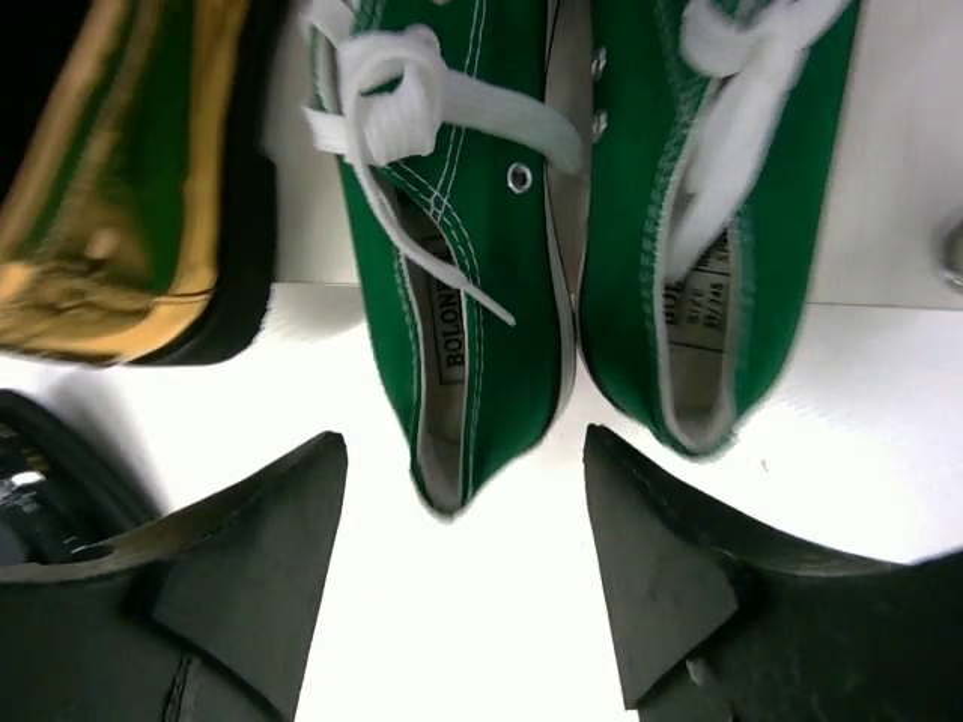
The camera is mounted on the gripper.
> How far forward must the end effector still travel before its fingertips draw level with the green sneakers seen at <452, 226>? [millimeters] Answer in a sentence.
The along-axis distance from the fingertips to the green sneakers seen at <452, 226> works out to 40 millimeters.
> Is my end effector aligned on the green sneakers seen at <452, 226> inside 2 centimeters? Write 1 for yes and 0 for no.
0
